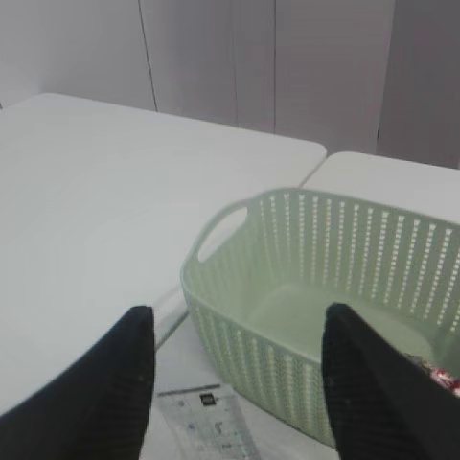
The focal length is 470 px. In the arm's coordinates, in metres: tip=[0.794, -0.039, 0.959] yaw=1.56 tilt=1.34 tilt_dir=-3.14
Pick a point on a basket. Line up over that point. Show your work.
Basket: pixel (446, 289)
Going straight down, the gripper lands: below the image
Gap right in the image ≈ 0.150 m
Gap up in the image ≈ 0.185 m
Image right, in the arm's axes = (cos(yaw), sin(yaw)) = (cos(1.56), sin(1.56)) = (0.011, 1.000)
Image up, in the arm's axes = (-sin(yaw), cos(yaw)) = (-1.000, 0.011)
Move = gap right * image right + gap up * image up = 0.150 * (0.011, 1.000) + 0.185 * (-1.000, 0.011) = (-0.183, 0.152) m
Target = tip + move = (0.794, -0.039) + (-0.183, 0.152) = (0.611, 0.113) m
Length of the move = sqrt((-0.183)^2 + 0.152^2) = 0.238 m
Already lined up (within 0.02 m)? 0.238 >= 0.02, so no
